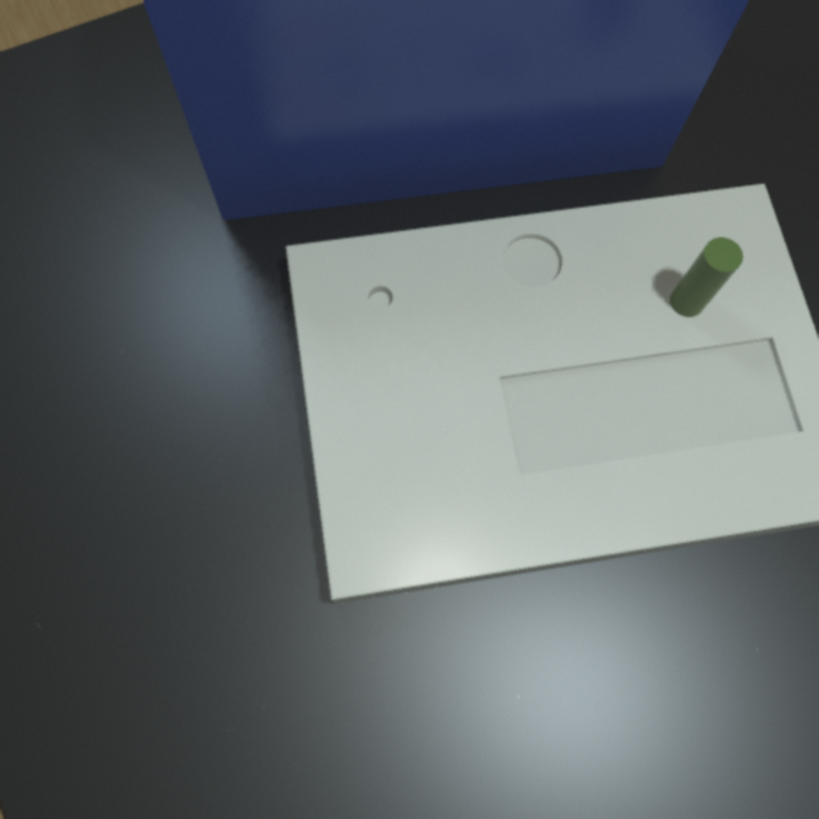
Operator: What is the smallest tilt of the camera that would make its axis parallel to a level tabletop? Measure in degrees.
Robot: 71
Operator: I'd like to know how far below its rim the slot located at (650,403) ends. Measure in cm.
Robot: 0.3
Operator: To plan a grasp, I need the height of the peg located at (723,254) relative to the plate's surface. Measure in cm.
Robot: 3.9
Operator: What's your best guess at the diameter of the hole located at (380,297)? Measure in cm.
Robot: 1.0
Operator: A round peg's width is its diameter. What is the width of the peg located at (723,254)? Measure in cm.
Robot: 1.4
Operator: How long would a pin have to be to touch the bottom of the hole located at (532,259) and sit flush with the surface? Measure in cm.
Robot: 0.4
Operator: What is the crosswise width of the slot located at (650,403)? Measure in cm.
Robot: 4.0
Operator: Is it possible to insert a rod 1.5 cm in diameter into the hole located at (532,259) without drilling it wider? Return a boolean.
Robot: True
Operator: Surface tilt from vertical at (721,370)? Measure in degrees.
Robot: 90
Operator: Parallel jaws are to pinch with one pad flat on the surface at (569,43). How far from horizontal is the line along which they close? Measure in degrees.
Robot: 0
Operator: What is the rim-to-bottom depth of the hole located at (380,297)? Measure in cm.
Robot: 0.5
